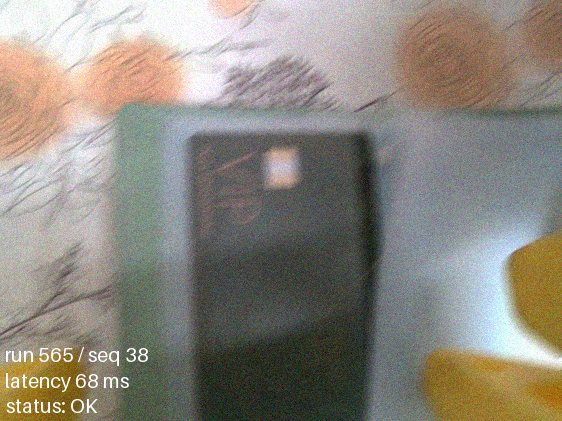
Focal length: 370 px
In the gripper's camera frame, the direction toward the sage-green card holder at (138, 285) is up.
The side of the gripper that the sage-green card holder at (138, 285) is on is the left.
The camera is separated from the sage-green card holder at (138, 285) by 10.1 centimeters.
